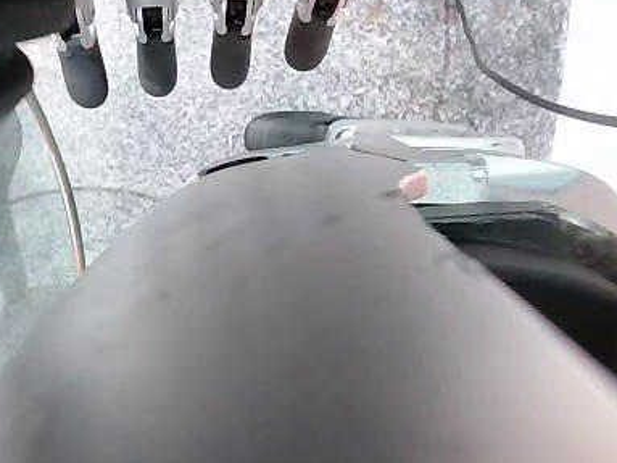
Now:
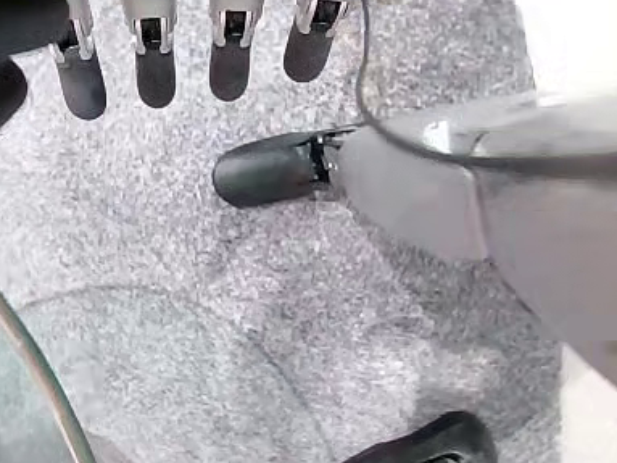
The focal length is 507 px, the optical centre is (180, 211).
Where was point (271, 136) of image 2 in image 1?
[307, 110]
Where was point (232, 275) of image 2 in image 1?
hidden
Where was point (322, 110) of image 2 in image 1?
[357, 100]
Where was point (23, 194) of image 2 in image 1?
hidden
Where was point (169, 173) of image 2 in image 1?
[214, 116]
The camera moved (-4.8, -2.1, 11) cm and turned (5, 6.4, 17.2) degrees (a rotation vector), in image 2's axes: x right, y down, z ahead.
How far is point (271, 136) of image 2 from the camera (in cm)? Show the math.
Same point in image 1: (307, 110)
Lens distortion: small
Corrected for the turn = (307, 110) rotated by (-5, -6.4, -17.2) degrees = (220, 133)
Parallax in x = 220 - 271 = -51 px
Pixels from centre = 220 - 180 = 40 px
Depth = (focal length * move right - pixels from centre * move ahead) / parallax = (507 * (-4.8) - 40 * 11) / (-51) = (-2433.6 - 440) / (-51) = -2873.6 / (-51) = 56.3 cm
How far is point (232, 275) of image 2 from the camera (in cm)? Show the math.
Same point in image 1: hidden, so can't triangulate
Depth ~ 56.8 cm
